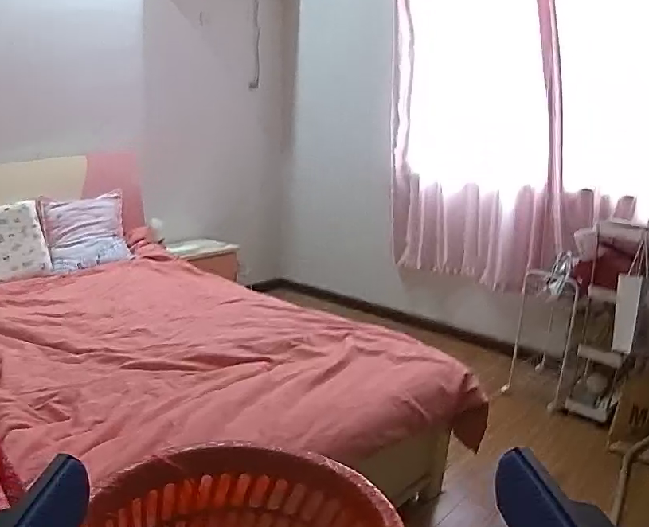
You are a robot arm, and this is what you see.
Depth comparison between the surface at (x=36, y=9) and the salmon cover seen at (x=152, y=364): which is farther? the surface at (x=36, y=9)
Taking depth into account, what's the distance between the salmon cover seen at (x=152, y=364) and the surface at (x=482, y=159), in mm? 1858 mm
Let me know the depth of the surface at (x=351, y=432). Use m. 0.928 m
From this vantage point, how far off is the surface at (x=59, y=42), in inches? 82.7 in
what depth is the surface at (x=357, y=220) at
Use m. 2.998 m
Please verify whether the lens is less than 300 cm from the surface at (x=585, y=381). yes
